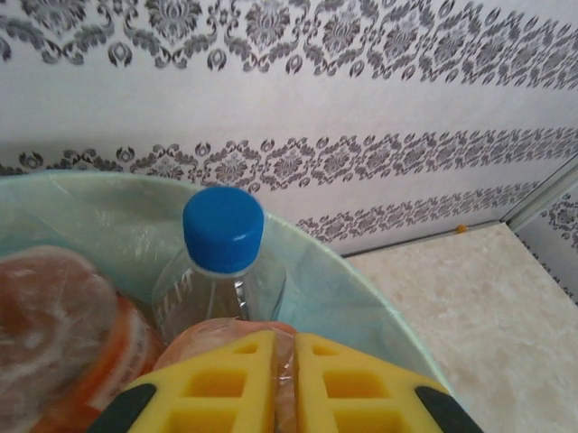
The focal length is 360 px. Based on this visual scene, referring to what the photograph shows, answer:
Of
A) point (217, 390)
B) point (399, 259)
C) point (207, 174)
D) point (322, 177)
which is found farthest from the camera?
point (399, 259)

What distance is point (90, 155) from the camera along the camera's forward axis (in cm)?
25.5

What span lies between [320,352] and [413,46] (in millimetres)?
295

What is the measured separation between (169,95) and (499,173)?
0.565 metres

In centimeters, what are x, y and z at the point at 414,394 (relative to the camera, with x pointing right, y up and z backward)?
(2.3, -3.0, -6.1)

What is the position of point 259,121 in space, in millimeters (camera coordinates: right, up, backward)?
(-19, 81, -294)

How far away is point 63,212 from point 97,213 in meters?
0.014

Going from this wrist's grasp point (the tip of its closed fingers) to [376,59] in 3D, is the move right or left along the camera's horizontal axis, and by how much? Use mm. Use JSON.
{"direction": "right", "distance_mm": 76}

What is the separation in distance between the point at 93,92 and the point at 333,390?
22.7 cm

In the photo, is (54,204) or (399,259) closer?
(54,204)

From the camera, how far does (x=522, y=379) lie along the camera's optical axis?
0.520 m

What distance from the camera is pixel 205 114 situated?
267 millimetres

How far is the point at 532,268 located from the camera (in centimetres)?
69.0

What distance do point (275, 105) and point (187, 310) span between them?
0.193m

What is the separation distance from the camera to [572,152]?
647mm

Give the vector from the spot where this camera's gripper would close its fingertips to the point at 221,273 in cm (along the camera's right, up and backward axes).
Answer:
(-2.4, 1.3, -4.4)

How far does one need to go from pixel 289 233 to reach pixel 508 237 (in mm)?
722

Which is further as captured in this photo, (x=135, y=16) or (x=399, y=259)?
(x=399, y=259)

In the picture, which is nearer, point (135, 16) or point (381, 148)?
point (135, 16)

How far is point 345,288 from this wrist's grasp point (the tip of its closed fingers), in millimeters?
84

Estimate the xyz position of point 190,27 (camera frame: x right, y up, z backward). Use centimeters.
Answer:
(-5.6, 11.6, -21.2)

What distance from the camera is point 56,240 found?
0.170 metres

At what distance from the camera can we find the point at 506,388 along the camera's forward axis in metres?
0.504

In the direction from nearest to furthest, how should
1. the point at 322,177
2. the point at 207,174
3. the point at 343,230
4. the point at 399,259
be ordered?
the point at 207,174
the point at 322,177
the point at 343,230
the point at 399,259

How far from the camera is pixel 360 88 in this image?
12.23 inches

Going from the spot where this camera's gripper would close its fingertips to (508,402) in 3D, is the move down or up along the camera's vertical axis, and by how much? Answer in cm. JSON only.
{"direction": "down", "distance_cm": 22.2}

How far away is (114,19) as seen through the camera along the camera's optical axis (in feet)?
0.632
